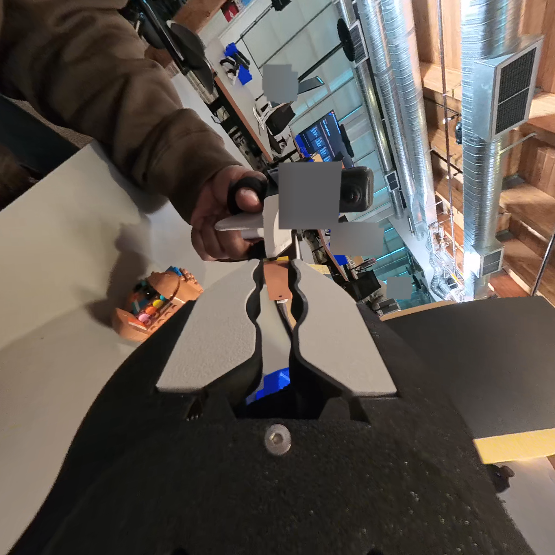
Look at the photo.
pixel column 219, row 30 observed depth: 347.6 cm
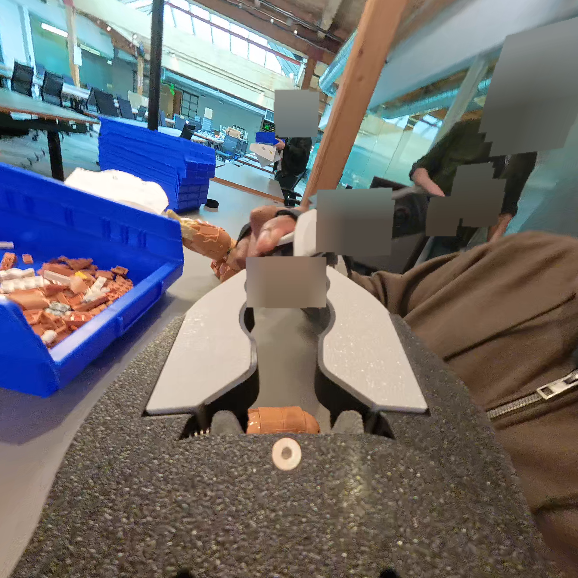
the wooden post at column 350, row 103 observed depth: 143.3 cm
